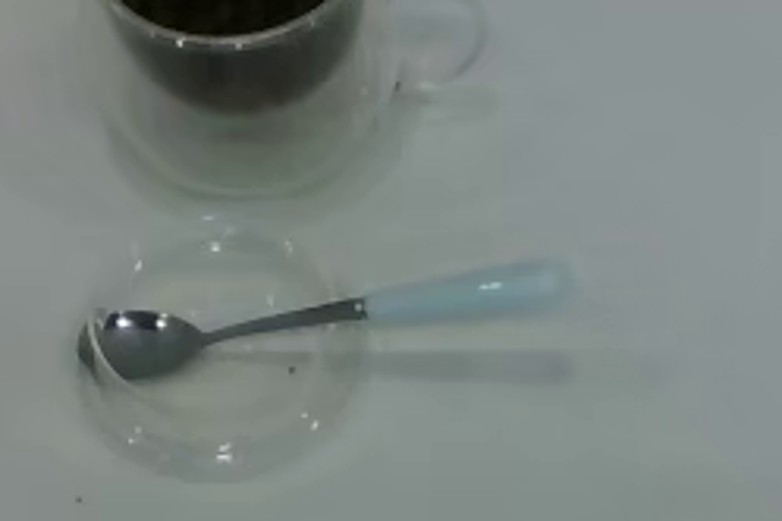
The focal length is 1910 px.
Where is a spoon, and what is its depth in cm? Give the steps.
Pixel: (146, 343)
Edges: (80, 352), (566, 293)
Apparent span = sqrt((566 - 80)^2 + (352 - 293)^2) = 490 px
Real span ≈ 14.6 cm
Distance from the camera = focal length * real span / apparent span = 1910 * 14.6 / 490 = 56.9 cm
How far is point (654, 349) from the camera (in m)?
0.563
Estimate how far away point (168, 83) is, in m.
0.570
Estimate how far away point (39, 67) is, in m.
0.625
